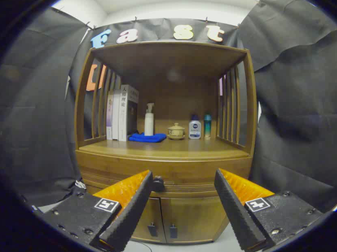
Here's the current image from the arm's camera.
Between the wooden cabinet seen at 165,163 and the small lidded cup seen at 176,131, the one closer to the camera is the wooden cabinet.
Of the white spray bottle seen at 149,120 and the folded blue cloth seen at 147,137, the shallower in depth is the folded blue cloth.
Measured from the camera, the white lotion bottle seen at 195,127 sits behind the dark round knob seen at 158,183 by thirty-four centimetres.
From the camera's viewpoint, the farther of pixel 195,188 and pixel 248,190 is pixel 195,188.
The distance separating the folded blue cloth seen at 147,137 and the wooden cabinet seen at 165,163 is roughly twenty-four centimetres.
